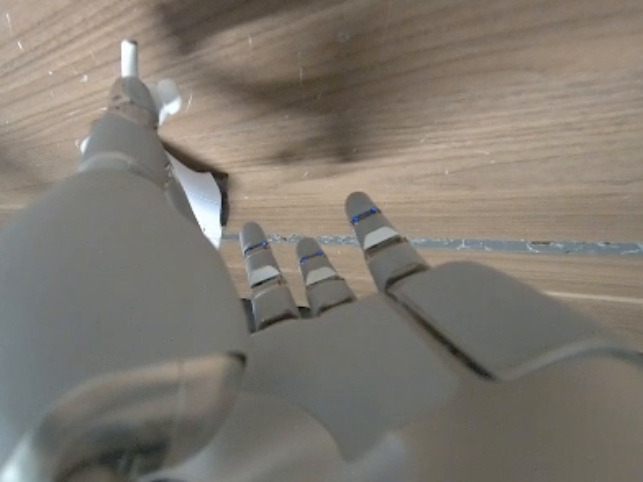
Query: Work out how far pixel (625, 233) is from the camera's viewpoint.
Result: 264 mm
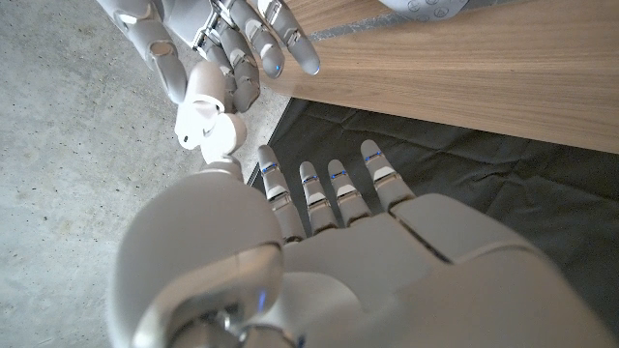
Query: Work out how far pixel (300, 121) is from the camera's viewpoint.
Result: 788 mm
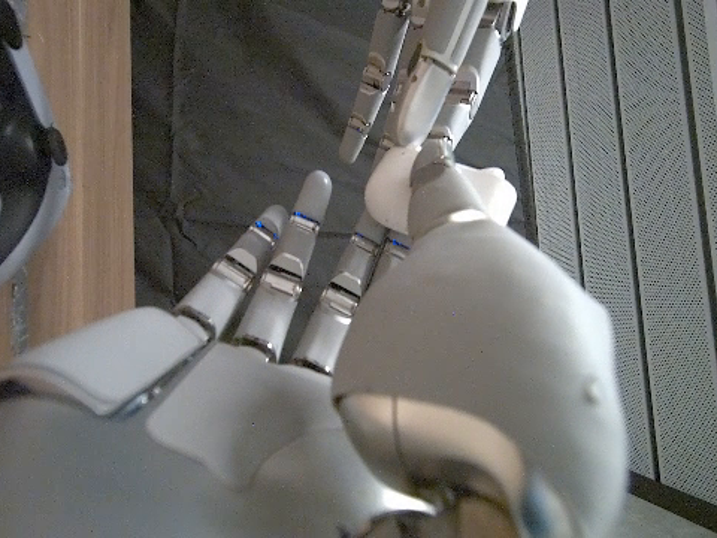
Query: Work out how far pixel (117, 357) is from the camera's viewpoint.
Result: 61 mm
